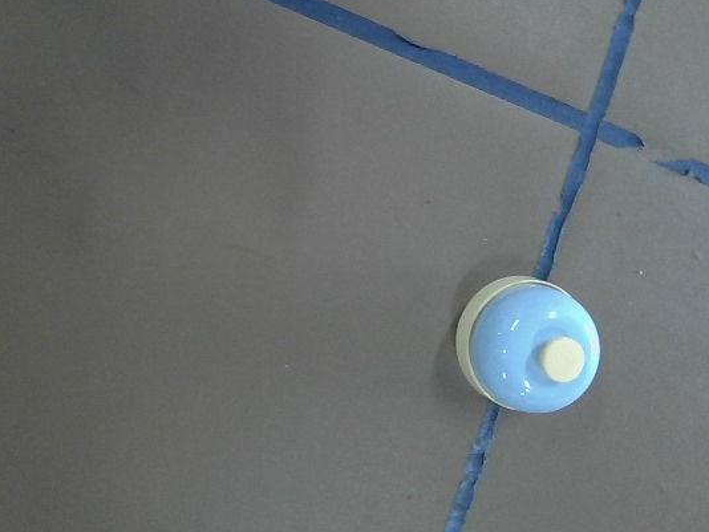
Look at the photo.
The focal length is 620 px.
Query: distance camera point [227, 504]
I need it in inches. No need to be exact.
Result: 11 in.
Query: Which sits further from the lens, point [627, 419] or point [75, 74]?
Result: Point [627, 419].
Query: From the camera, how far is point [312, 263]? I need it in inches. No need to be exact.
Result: 11 in.
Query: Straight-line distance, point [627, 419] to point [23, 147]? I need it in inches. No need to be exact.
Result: 13 in.
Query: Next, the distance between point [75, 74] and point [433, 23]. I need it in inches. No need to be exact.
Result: 6 in.
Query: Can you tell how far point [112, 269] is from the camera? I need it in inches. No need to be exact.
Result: 11 in.
